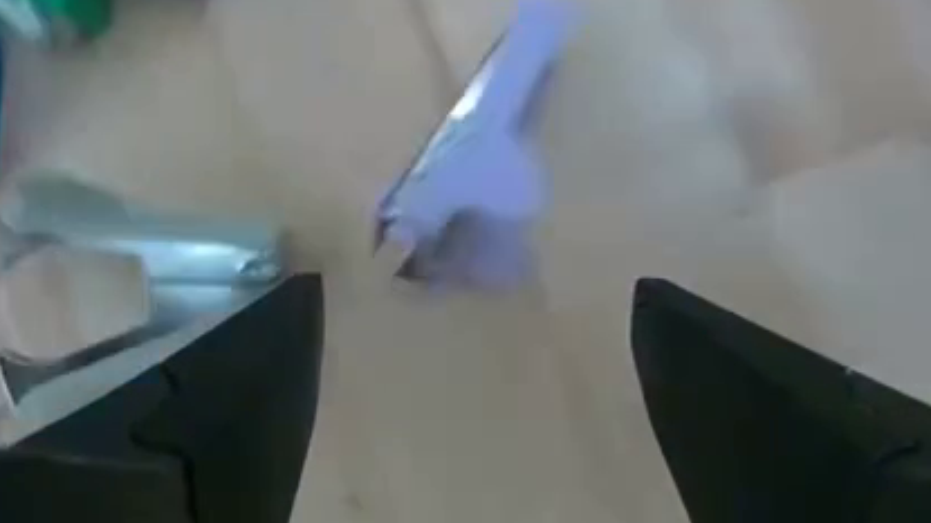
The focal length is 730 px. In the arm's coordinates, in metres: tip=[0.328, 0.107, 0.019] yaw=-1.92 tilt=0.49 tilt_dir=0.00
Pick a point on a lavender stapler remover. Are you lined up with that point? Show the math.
Lavender stapler remover: at (474, 176)
Going straight down, the gripper lands at: (498, 294)
Offset right in the image ~ -0.001 m
Offset up in the image ~ 0.019 m
Image right, in the arm's axes = (cos(yaw), sin(yaw)) = (cos(-1.92), sin(-1.92)) = (-0.342, -0.940)
Image up, in the arm's axes = (-sin(yaw), cos(yaw)) = (0.940, -0.342)
Move = offset right * image right + offset up * image up = -0.001 * (-0.342, -0.940) + 0.019 * (0.940, -0.342) = (0.018, -0.006) m
Target = tip + move = (0.328, 0.107) + (0.018, -0.006) = (0.346, 0.101) m
Length of the move = sqrt(0.018**2 + (-0.006)**2) = 0.019 m
Lined up (within 0.02 m)? 0.019 < 0.02, so yes
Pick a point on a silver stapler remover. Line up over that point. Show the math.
Silver stapler remover: at (198, 254)
Going straight down, the gripper lands at: (498, 294)
Offset right in the image ~ -0.054 m
Offset up in the image ~ 0.008 m
Image right, in the arm's axes = (cos(yaw), sin(yaw)) = (cos(-1.92), sin(-1.92)) = (-0.342, -0.940)
Image up, in the arm's axes = (-sin(yaw), cos(yaw)) = (0.940, -0.342)
Move = offset right * image right + offset up * image up = -0.054 * (-0.342, -0.940) + 0.008 * (0.940, -0.342) = (0.026, 0.048) m
Target = tip + move = (0.328, 0.107) + (0.026, 0.048) = (0.354, 0.155) m
Length of the move = sqrt(0.026**2 + 0.048**2) = 0.055 m
Already lined up (within 0.02 m)? 0.055 >= 0.02, so no
